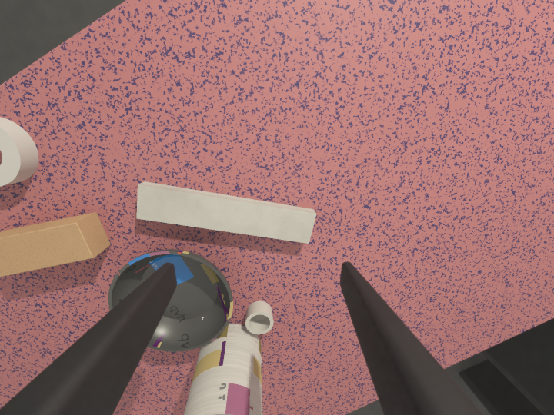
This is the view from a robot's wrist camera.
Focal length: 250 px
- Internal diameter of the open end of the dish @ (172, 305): 0.12 m
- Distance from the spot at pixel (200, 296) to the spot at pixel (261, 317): 0.08 m
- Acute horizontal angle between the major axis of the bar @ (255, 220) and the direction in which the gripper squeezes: 11 degrees
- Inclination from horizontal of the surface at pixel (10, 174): 0 degrees
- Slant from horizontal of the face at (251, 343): 90 degrees
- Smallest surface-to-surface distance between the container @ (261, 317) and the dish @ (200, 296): 0.02 m
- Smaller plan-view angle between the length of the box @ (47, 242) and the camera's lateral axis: 11 degrees
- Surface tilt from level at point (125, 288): 55 degrees
